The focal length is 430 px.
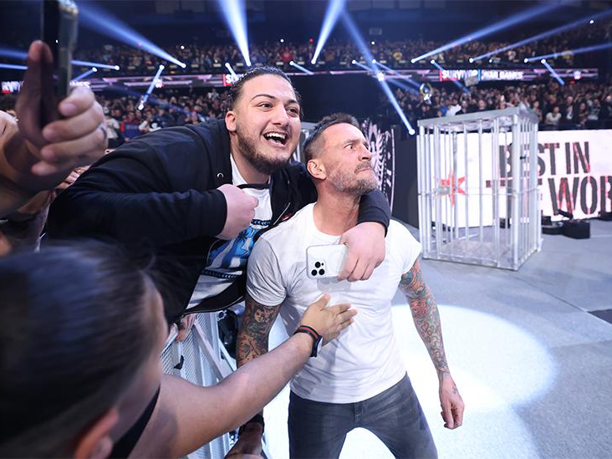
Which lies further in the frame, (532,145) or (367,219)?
(532,145)

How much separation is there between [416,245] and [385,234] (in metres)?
0.27

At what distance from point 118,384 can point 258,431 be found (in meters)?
0.92

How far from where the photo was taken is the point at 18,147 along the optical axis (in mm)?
1024

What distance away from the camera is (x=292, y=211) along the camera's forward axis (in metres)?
2.05

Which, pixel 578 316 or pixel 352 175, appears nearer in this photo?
pixel 352 175

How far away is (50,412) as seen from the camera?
619 millimetres

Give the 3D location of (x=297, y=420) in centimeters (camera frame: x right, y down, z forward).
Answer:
(-4, 84, 192)

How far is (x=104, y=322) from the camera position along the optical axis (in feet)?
2.22

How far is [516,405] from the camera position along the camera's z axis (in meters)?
3.13

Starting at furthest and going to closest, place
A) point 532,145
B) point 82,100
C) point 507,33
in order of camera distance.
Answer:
1. point 507,33
2. point 532,145
3. point 82,100

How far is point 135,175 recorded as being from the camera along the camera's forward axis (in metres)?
1.50

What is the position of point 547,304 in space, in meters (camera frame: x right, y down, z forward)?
(2.89, 0.90, 5.00)

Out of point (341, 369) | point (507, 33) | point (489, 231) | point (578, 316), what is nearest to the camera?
point (341, 369)

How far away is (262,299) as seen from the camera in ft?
6.05

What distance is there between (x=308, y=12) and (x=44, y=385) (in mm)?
25238

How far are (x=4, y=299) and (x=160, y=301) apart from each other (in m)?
0.26

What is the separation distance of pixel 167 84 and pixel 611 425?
783 inches

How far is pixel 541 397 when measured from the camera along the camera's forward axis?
3.20 m

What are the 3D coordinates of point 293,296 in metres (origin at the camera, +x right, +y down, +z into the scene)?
(-0.05, 0.29, 1.87)

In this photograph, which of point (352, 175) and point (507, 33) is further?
point (507, 33)

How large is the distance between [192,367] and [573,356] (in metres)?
3.28

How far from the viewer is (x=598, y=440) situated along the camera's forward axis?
2.69 m
